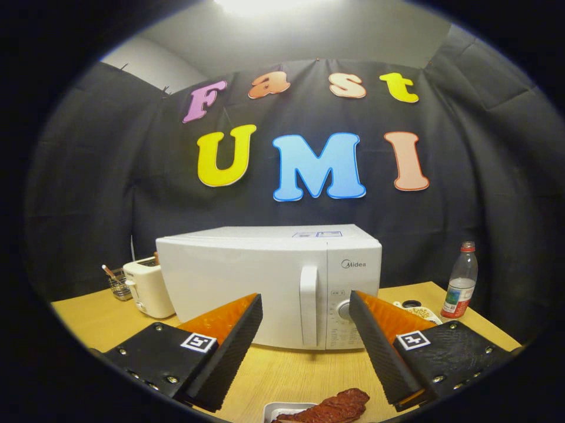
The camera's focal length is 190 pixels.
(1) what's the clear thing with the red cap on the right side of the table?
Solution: a plastic bottle
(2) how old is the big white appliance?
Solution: can't tell from the photo
(3) What is the depth value of the square marker tag at <199, 341>?
Solution: The depth is 64mm.
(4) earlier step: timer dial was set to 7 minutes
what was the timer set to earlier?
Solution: 7 minutes
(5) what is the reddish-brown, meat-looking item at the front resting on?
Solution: a white tray
